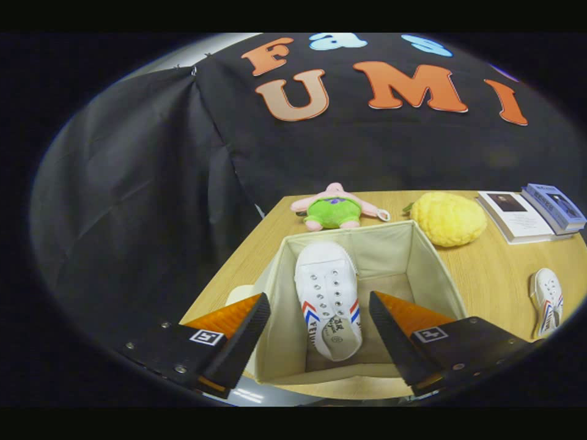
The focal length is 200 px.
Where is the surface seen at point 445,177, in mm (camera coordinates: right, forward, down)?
(474, 457, -133)

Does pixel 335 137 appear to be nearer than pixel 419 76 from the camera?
No

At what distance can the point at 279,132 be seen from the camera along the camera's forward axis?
0.58 m

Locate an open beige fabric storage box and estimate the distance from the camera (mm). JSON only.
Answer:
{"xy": [439, 269], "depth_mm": 141}

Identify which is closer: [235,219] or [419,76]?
[419,76]

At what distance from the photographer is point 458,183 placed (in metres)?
0.44

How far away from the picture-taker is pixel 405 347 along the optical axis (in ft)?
0.23

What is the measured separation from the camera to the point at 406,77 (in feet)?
1.10

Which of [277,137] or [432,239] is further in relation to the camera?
[277,137]

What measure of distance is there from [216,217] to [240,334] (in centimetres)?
67.2

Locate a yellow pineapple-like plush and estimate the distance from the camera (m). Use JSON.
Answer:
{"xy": [449, 218], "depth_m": 0.246}

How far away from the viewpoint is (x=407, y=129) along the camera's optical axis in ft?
1.41

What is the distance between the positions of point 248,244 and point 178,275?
352mm

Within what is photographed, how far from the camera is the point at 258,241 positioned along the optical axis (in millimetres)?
483

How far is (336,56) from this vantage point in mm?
367

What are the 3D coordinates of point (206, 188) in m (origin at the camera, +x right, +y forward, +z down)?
(-0.325, 0.661, -0.113)

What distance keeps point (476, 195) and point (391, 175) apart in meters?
0.29

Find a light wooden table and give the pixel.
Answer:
(497, 275)

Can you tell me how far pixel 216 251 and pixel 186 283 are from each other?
18.1 cm

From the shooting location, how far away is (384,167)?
533 mm
